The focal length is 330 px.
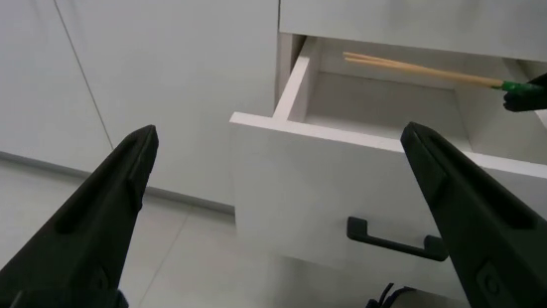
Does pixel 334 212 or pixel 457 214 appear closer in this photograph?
pixel 457 214

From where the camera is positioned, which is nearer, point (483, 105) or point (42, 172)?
point (483, 105)

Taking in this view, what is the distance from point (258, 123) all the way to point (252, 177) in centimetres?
6.8

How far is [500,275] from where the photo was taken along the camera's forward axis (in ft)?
0.265

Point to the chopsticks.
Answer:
(419, 70)

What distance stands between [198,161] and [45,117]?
36.3 centimetres

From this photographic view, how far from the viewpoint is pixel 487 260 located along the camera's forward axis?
0.280ft

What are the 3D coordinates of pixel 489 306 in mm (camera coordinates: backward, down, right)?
(-85, 39, 55)

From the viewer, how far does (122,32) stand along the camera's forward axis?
52.6 cm

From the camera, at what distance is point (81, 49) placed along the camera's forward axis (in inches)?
22.18

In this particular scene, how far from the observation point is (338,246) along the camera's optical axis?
39.4cm

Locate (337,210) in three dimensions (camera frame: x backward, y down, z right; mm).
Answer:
(-354, 61, 68)

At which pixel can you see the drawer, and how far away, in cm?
(270, 130), 30.5 cm

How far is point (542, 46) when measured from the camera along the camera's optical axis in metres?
0.415

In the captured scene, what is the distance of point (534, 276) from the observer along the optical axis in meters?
0.070

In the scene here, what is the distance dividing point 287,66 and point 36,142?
65.5 cm

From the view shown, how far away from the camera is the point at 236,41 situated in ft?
1.617

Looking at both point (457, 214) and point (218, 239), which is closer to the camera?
point (457, 214)

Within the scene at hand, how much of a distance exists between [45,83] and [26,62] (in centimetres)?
4.9
